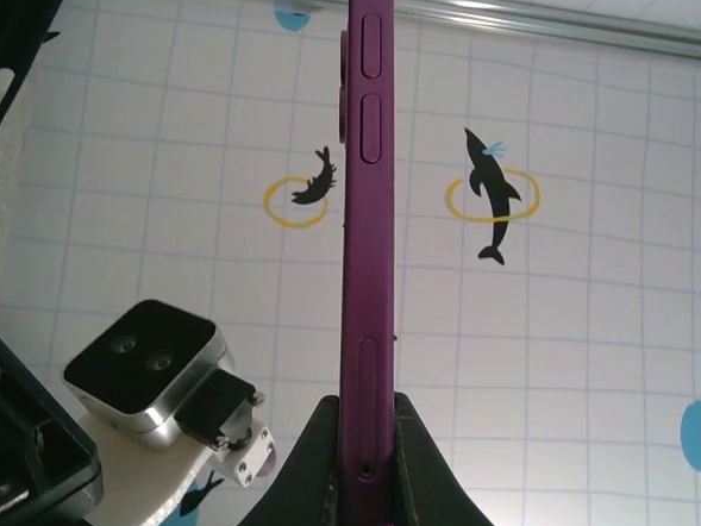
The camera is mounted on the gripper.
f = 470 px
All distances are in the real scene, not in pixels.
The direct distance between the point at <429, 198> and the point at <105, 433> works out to 52 cm.
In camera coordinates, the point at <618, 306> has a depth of 64 cm.
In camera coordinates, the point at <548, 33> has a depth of 65 cm.
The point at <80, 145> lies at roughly 57 cm from the camera.
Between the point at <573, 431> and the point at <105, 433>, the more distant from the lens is the point at <573, 431>.
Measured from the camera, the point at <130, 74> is 59 cm away.
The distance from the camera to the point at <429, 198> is 62 cm.
